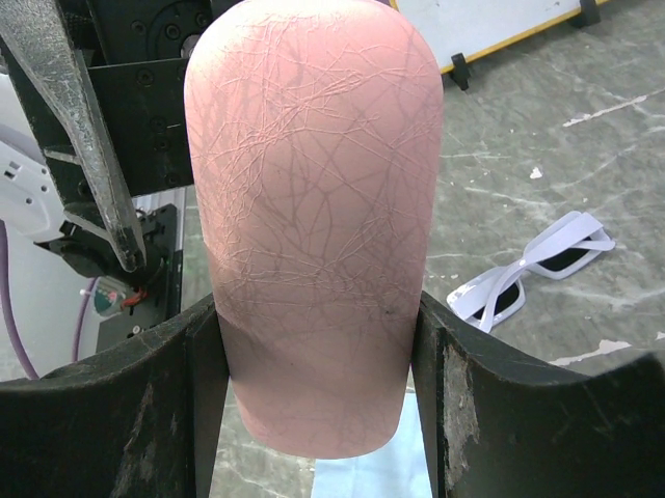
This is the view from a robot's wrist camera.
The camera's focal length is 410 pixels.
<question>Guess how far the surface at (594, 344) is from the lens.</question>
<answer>About 32.3 cm</answer>
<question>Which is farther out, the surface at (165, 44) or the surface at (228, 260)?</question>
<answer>The surface at (165, 44)</answer>
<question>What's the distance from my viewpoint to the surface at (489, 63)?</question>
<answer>About 50.1 cm</answer>
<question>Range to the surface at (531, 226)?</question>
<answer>About 38.7 cm</answer>
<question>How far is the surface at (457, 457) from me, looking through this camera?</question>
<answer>About 9.0 cm</answer>
